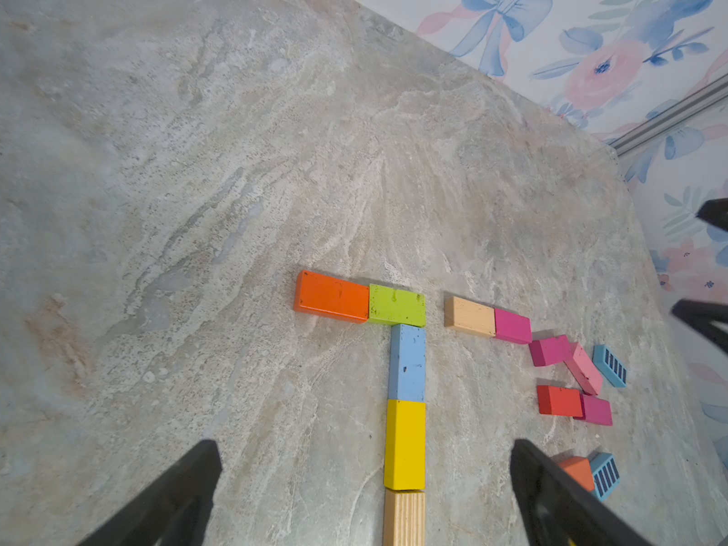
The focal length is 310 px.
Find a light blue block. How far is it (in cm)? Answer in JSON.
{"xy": [407, 336], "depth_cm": 27.0}
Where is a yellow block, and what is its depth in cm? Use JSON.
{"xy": [404, 431], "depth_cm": 24.5}
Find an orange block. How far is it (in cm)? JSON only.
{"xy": [325, 296], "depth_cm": 24.4}
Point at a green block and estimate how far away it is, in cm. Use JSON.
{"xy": [395, 305], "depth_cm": 27.3}
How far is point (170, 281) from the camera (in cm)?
21.0
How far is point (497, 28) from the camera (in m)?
0.472
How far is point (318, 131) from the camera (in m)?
0.304
